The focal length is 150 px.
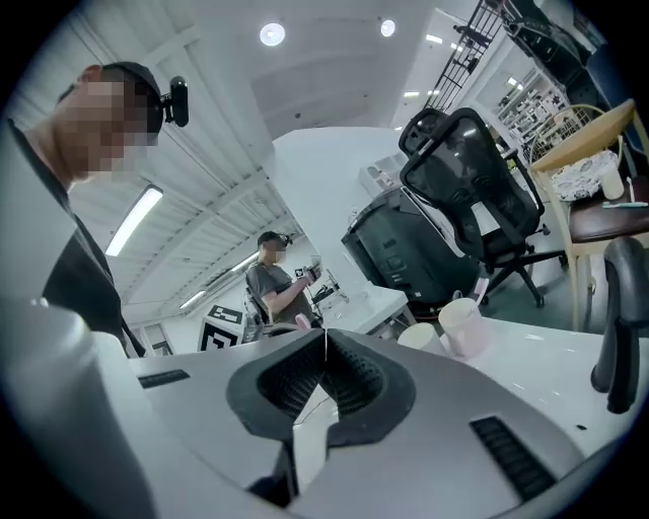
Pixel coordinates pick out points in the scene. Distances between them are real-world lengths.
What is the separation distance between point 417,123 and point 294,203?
4.354ft

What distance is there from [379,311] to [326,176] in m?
2.449

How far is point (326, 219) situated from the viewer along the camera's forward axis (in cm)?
155.2

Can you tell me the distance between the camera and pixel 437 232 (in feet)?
3.366

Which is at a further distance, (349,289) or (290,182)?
(290,182)

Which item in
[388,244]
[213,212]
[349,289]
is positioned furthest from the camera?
[213,212]

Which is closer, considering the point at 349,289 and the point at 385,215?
the point at 385,215

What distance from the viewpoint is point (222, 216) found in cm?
236.6

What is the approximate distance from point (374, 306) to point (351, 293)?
0.666m

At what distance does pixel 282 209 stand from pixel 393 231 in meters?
3.033

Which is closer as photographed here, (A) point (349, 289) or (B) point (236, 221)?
(A) point (349, 289)

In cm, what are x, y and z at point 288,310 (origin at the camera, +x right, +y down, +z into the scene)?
(-25.2, 38.8, 101.0)

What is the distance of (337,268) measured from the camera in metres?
1.474

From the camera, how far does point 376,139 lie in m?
2.682

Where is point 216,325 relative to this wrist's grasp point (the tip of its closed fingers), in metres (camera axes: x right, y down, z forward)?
(-0.141, 0.044, 0.066)

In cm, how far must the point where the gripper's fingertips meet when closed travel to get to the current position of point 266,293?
93.6

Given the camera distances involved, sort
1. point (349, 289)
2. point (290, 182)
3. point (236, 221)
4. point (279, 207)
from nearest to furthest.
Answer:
1. point (349, 289)
2. point (290, 182)
3. point (236, 221)
4. point (279, 207)

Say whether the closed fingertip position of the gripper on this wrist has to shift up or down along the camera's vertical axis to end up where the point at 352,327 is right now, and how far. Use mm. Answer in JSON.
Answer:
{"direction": "down", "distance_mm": 306}

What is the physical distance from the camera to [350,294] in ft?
4.718

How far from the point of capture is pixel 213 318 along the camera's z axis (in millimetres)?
178

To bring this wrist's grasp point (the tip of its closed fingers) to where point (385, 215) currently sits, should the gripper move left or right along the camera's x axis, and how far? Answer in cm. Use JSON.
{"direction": "right", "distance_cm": 45.4}

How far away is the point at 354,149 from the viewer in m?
2.613

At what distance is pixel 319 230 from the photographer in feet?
5.052

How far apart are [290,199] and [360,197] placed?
134.3cm

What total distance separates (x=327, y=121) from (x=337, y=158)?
13.055ft

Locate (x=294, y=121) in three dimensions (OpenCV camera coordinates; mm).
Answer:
(-1031, -4550, 4199)

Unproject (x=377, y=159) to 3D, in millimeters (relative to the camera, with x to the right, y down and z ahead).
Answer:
(1006, -1812, 2568)
